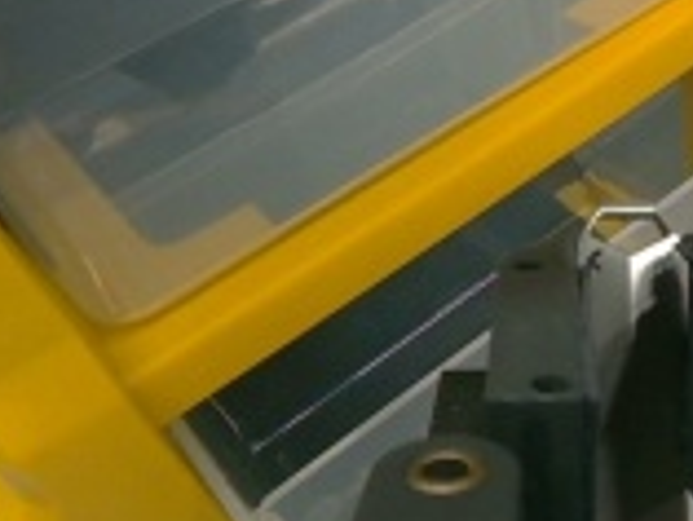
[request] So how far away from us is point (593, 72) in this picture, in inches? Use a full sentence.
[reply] From the viewpoint of this photo, point (593, 72) is 5.9 inches away.
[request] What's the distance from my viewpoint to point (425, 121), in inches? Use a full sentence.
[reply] From where the picture was taken, point (425, 121) is about 5.7 inches away.
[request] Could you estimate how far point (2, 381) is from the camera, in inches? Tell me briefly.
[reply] Measured from the camera, point (2, 381) is 4.6 inches away.
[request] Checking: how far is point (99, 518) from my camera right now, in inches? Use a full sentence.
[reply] From where the picture was taken, point (99, 518) is about 5.2 inches away.
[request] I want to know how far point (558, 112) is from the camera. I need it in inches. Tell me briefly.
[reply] The distance from the camera to point (558, 112) is 5.8 inches.
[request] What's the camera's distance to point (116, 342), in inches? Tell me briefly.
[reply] The camera's distance to point (116, 342) comes out to 5.3 inches.
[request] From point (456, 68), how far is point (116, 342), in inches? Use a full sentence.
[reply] In the real scene, point (456, 68) and point (116, 342) are separated by 2.4 inches, point to point.
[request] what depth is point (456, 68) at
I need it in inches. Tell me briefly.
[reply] Point (456, 68) appears at a camera distance of 5.6 inches.
